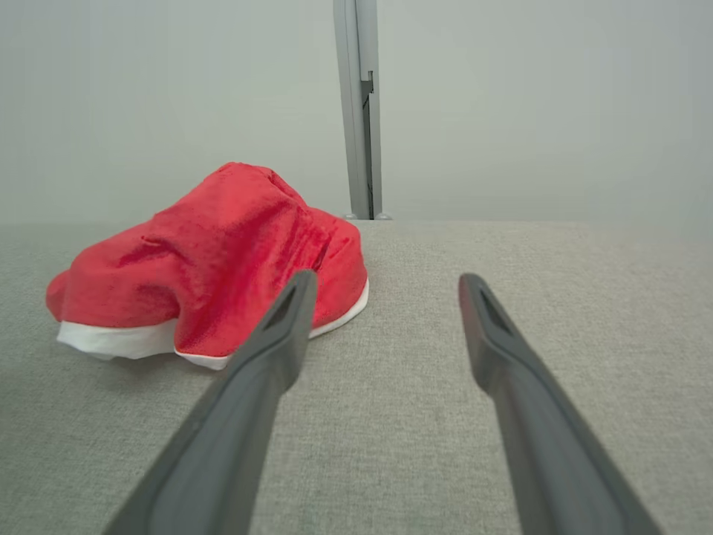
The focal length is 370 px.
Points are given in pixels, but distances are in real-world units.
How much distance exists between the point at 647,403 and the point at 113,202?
97.0cm

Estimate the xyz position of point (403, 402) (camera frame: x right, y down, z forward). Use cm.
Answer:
(2.7, 7.6, 20.3)

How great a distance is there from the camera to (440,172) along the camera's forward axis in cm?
66.8

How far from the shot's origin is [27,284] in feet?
1.149

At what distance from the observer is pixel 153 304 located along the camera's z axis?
0.207 meters

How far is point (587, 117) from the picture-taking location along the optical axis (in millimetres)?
565

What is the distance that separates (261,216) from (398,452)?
16.3cm

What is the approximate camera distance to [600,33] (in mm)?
505

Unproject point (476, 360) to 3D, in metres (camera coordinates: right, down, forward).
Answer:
(0.029, 0.022, 0.085)

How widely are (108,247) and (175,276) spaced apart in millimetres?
41

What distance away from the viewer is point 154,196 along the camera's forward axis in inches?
31.72

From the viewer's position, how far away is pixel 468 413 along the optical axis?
0.637 feet

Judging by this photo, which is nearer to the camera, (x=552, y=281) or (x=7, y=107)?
(x=552, y=281)

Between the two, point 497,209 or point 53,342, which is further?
point 497,209

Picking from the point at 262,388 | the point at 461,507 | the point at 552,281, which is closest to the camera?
the point at 262,388

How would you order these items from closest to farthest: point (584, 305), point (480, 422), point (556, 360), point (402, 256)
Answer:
point (480, 422), point (556, 360), point (584, 305), point (402, 256)

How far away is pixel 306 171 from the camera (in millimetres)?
711

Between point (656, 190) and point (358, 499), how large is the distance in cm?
73.2

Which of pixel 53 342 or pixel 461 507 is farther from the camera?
pixel 53 342

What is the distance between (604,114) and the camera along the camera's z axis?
557mm

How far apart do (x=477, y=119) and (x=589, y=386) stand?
526 mm

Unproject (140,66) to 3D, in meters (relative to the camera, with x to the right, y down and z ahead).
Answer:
(-0.383, -0.358, 0.668)
